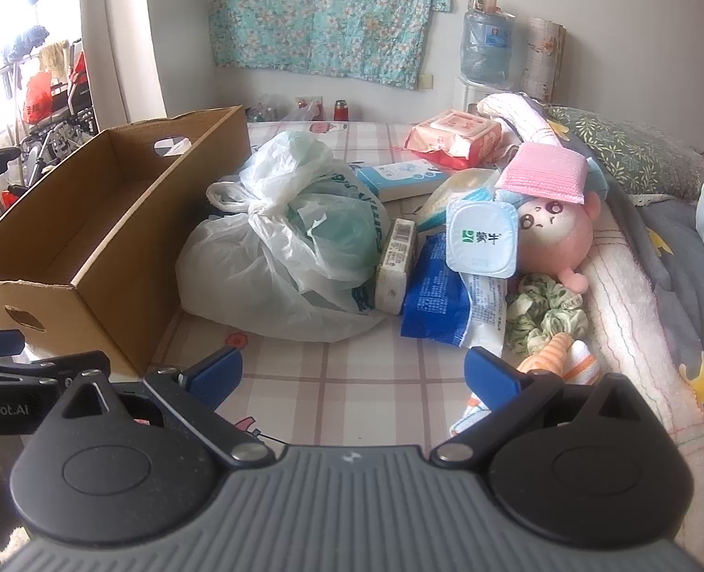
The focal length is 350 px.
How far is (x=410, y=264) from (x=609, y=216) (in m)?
0.26

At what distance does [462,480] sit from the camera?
5.0cm

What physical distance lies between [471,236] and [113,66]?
77.99 inches

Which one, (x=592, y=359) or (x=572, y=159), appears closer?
(x=592, y=359)

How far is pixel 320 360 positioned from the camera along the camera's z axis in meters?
0.29

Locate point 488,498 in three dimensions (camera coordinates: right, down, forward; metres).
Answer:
(0.022, 0.035, 0.046)

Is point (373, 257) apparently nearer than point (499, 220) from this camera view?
No

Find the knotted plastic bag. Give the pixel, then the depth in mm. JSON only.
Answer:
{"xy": [296, 244], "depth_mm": 277}

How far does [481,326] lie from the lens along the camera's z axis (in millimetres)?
259

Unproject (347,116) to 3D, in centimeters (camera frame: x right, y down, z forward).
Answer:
(-2.5, -100.6, 191.5)

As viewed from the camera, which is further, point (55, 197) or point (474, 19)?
point (474, 19)

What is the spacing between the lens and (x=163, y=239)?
29.8 centimetres

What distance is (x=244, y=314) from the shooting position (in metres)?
0.29

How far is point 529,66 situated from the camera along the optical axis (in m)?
1.45

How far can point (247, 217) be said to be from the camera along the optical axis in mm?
290

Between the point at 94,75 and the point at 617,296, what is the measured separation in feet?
6.85

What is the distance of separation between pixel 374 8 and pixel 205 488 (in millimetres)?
2140

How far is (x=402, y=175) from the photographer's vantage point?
1.533 feet
